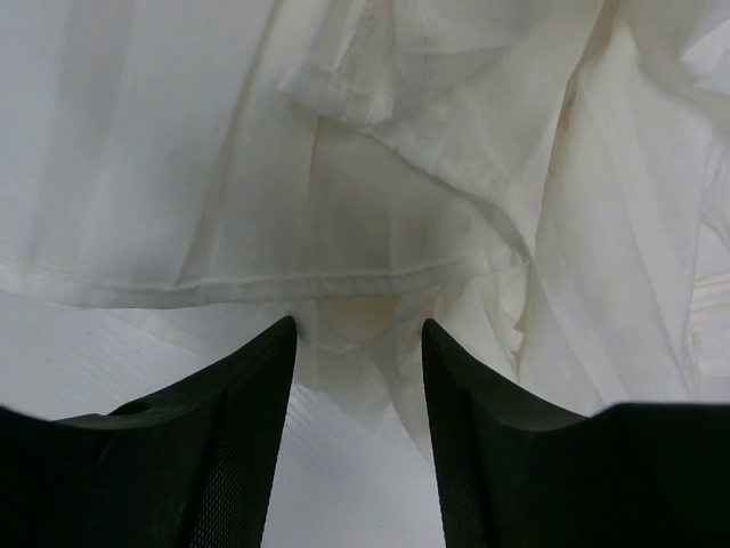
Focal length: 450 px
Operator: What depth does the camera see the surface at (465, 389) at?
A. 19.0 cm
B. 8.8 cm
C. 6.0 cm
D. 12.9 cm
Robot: B
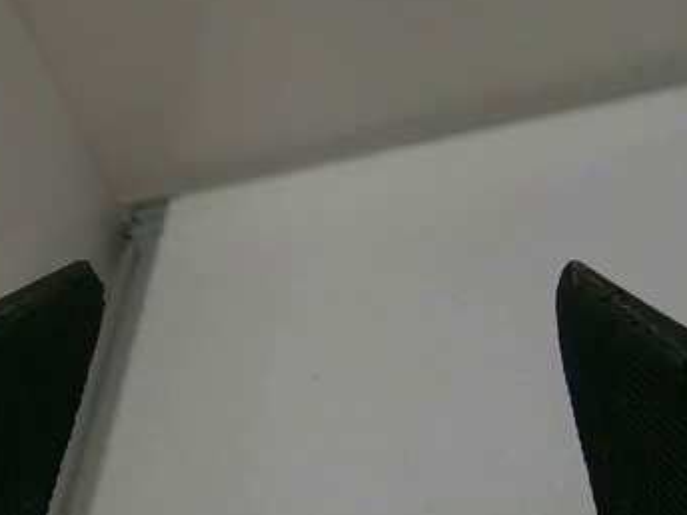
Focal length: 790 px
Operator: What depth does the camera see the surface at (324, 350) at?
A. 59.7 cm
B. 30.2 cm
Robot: A
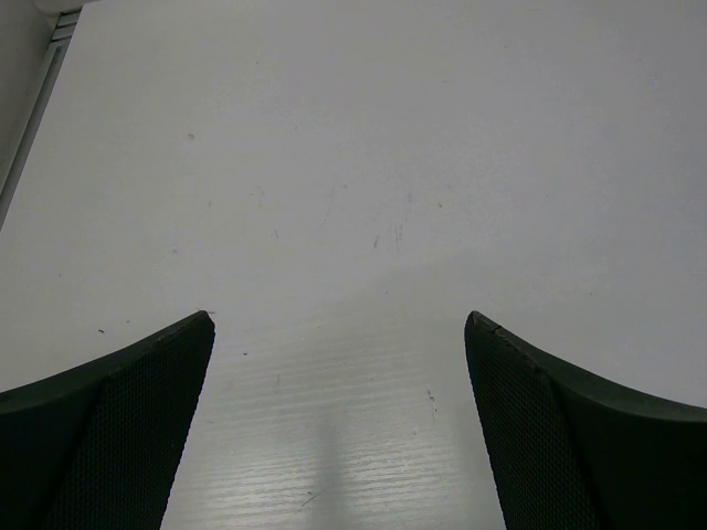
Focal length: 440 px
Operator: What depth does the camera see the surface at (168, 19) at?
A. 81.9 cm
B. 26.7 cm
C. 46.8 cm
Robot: C
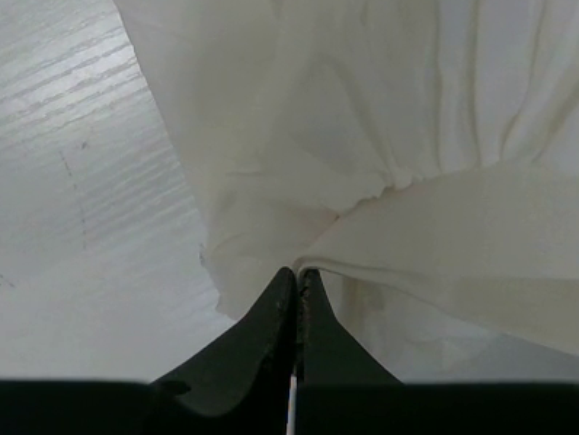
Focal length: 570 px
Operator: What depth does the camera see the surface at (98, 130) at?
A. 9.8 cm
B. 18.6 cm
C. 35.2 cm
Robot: B
